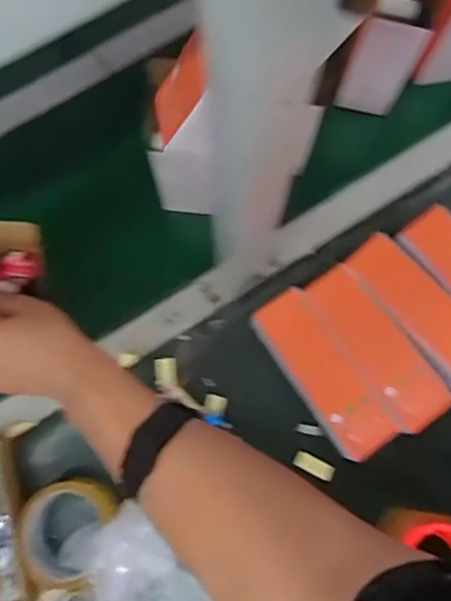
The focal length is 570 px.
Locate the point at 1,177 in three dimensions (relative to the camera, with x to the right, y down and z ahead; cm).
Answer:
(-29.3, -16.2, 72.8)

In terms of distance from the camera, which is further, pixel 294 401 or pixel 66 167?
pixel 66 167

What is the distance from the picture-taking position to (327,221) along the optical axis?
0.697 metres

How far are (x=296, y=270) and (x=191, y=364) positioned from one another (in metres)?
0.171

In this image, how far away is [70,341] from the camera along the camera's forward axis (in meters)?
0.454

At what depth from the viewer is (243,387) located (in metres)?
0.670

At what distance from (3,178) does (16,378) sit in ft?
1.266

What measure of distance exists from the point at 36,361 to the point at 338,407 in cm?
31.2

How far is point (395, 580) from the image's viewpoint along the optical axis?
1.040ft

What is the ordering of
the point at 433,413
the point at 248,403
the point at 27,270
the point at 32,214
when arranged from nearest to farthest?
1. the point at 27,270
2. the point at 433,413
3. the point at 248,403
4. the point at 32,214

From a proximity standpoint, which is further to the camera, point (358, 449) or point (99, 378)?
point (358, 449)

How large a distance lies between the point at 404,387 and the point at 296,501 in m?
0.253

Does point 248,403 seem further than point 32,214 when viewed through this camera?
No

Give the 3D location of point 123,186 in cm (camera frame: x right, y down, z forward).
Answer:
(-14.4, -16.2, 79.3)

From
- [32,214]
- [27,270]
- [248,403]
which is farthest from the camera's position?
[32,214]

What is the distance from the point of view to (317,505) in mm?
391

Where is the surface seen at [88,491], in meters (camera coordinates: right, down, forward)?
(-0.137, 0.188, 0.596)

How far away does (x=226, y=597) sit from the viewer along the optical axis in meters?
0.365

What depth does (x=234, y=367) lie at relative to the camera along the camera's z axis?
0.673m

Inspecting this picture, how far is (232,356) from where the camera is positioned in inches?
26.58

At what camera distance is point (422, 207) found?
700mm

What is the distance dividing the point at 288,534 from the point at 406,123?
572 millimetres

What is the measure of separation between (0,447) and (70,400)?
0.749 ft
